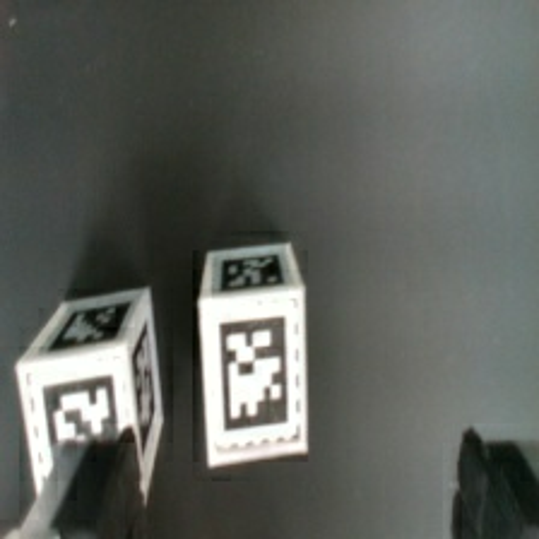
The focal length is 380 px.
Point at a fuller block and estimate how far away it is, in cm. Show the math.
Pixel: (251, 301)
Opposite edges: (203, 356), (304, 353)
Size in pixels = sqrt((304 - 203)^2 + (356 - 353)^2) = 101 px
True size ≈ 3.0 cm
Distance = focal length * true size / size in pixels = 380 * 3.0 / 101 = 11.3 cm
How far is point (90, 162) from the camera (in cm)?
12.8
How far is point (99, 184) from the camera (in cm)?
12.9
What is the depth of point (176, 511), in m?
0.15
